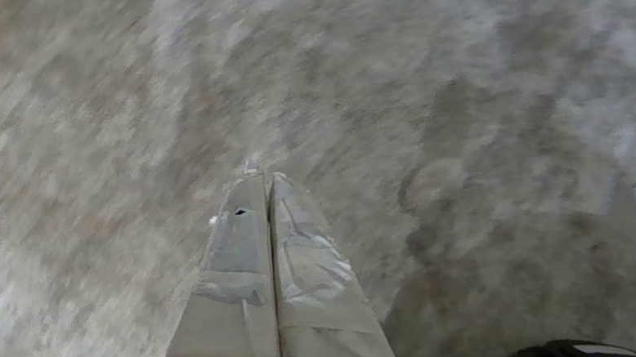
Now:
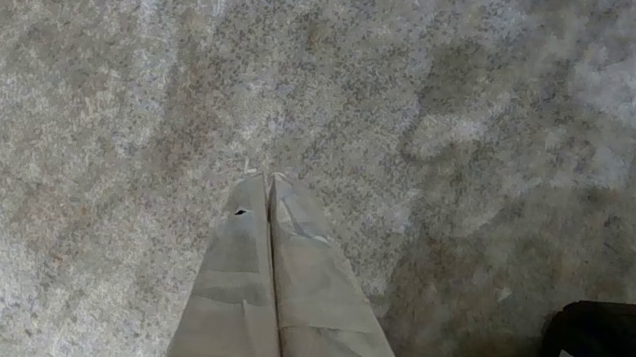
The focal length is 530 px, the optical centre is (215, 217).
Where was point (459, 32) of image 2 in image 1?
[450, 68]
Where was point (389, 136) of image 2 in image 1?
[386, 162]
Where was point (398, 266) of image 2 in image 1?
[395, 287]
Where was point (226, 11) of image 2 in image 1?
[236, 45]
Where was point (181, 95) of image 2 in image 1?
[192, 121]
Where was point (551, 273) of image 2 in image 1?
[542, 295]
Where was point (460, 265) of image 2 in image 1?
[455, 286]
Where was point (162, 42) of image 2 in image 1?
[176, 71]
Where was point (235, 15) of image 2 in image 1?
[243, 48]
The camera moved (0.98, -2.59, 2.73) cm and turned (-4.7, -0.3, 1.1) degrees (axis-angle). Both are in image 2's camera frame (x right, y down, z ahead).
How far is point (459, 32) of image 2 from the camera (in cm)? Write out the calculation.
In image 1: (450, 68)
Lens distortion: small
With the camera's turn undone = (450, 68) rotated by (4.7, 0.3, -1.1) degrees = (456, 15)
Parallax in y = 15 - 32 = -17 px
Pixels from centre = 15 - 217 = -202 px
Depth = (focal length · move down - pixels from centre · move ahead) / parallax = (530 · (-2.59) - (-202) · 2.73) / (-17) = (-1372.7 - (-551.46)) / (-17) = -821.24 / (-17) = 48.3 cm
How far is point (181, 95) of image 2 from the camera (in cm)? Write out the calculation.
In image 1: (192, 121)
Lens distortion: small
With the camera's turn undone = (192, 121) rotated by (4.7, 0.3, -1.1) degrees = (192, 76)
Parallax in y = 76 - 95 = -19 px
Pixels from centre = 76 - 217 = -141 px
Depth = (focal length · move down - pixels from centre · move ahead) / parallax = (530 · (-2.59) - (-141) · 2.73) / (-19) = (-1372.7 - (-384.93)) / (-19) = -987.77 / (-19) = 52.0 cm
